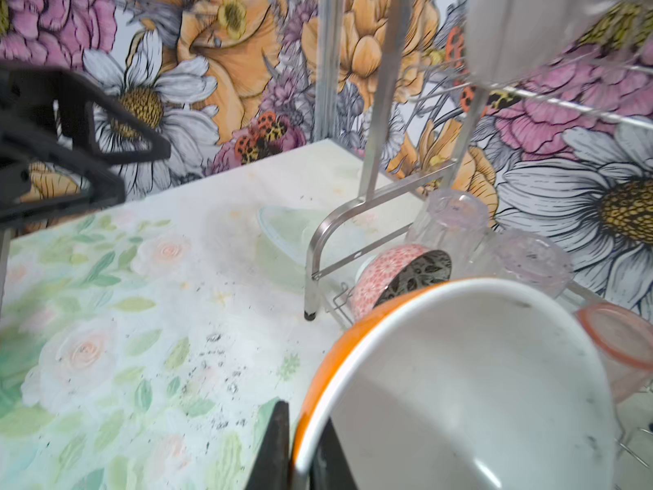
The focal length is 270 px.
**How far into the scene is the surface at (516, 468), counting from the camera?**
Depth: 11.7 cm.

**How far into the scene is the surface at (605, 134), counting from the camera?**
Depth: 38.6 cm.

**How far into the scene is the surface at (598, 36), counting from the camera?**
Depth: 36.6 cm.

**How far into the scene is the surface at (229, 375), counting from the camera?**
Depth: 31.2 cm.

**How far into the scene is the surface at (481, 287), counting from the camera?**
Depth: 8.8 cm.

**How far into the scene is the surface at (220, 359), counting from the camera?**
Depth: 32.3 cm.

